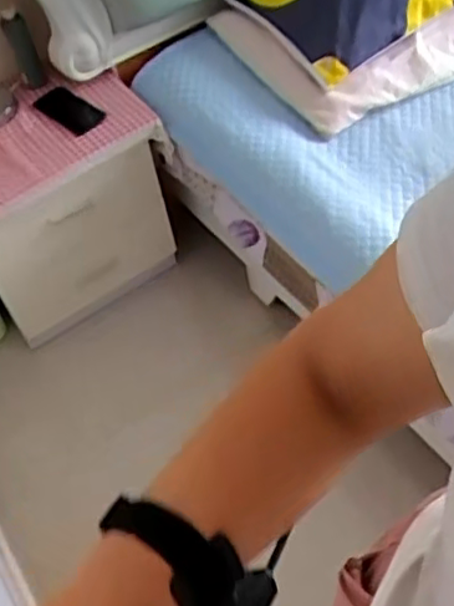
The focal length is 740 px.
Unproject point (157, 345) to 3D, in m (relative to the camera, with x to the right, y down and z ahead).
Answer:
(-0.169, 0.102, 1.820)

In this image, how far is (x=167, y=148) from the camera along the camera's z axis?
151.4cm

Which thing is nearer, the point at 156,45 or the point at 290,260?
the point at 290,260

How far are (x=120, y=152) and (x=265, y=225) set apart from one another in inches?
12.75

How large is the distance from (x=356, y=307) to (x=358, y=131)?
1.11m

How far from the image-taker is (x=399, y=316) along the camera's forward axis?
1.243 ft

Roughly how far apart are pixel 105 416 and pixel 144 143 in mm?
676

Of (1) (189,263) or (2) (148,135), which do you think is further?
(1) (189,263)

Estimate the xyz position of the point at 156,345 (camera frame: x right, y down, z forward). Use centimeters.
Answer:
(-17.2, 10.2, 181.9)

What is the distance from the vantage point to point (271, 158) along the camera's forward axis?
1372mm

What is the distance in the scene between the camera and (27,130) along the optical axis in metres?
1.43

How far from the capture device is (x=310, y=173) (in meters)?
1.31

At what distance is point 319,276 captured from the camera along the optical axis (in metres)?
1.37

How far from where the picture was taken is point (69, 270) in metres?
1.62

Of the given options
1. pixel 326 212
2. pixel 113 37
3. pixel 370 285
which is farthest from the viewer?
pixel 113 37

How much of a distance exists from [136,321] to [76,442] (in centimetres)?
30.9

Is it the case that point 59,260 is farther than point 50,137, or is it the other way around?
point 59,260

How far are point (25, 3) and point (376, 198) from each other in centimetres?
71.8

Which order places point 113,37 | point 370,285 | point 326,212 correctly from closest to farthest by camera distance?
point 370,285, point 326,212, point 113,37

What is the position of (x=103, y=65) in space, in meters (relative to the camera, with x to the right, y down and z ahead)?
(-0.257, -0.495, 1.513)

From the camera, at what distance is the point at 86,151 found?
142.5 centimetres

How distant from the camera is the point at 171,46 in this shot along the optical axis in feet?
5.26

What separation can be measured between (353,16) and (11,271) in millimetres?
869
